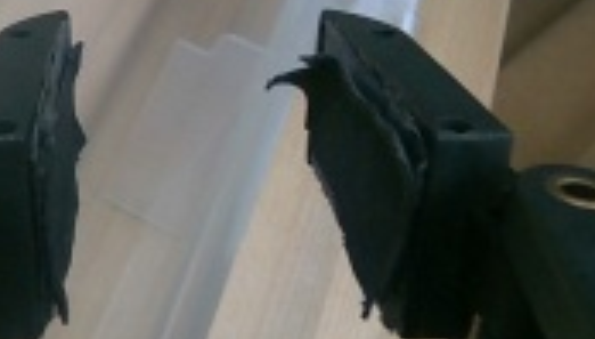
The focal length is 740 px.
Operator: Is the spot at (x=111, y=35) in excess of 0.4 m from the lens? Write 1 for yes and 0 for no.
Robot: 0
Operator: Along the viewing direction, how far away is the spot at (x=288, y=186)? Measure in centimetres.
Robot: It's 25.2 cm away.
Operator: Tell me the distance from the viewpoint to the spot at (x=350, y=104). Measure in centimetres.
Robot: 10.1 cm.
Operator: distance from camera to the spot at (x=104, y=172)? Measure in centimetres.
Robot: About 22.7 cm.
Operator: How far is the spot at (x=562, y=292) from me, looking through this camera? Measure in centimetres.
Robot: 7.0 cm.
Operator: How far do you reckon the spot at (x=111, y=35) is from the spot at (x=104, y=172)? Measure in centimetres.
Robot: My estimate is 5.1 cm.
